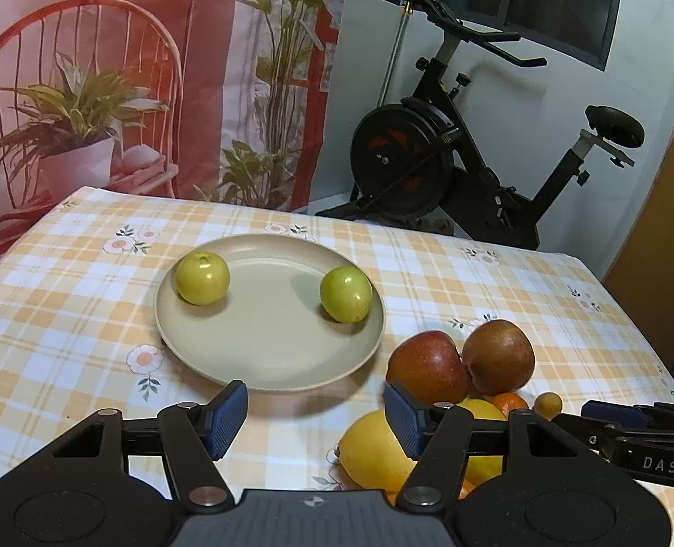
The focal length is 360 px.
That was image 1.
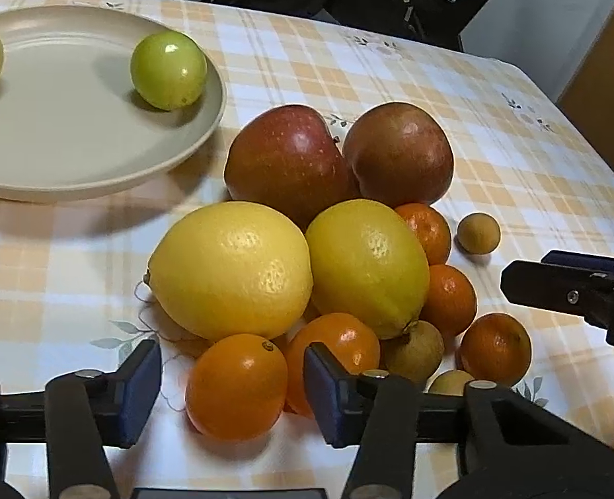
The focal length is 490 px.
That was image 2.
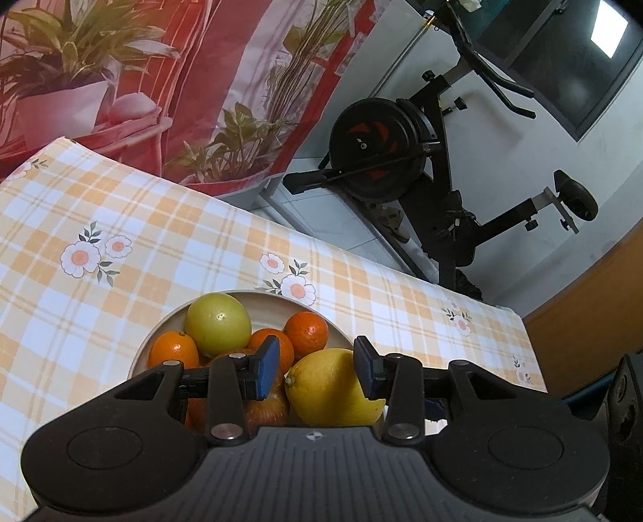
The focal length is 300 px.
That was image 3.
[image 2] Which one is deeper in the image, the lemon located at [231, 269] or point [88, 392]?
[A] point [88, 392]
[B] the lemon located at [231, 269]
[B] the lemon located at [231, 269]
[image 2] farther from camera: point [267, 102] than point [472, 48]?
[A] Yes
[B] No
[B] No
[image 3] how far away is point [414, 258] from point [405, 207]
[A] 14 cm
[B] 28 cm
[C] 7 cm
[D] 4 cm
[B] 28 cm
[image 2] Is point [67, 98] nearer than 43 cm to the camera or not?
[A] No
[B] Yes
[B] Yes
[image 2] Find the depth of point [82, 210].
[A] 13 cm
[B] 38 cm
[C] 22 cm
[C] 22 cm
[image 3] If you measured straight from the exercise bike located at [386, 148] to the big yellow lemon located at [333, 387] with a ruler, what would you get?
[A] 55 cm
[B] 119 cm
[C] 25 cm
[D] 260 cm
[B] 119 cm
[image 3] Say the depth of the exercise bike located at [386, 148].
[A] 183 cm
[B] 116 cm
[B] 116 cm
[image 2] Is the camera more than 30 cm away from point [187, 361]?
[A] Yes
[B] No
[B] No
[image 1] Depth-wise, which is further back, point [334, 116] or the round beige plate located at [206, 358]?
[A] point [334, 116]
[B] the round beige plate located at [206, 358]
[A] point [334, 116]
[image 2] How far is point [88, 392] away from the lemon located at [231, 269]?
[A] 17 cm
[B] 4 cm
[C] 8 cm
[C] 8 cm
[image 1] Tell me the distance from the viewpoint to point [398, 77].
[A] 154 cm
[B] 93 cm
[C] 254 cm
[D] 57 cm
[A] 154 cm
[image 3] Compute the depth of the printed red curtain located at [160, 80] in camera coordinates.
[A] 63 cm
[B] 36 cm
[B] 36 cm
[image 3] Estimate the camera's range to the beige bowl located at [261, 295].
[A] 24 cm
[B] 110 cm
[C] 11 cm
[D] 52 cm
[A] 24 cm
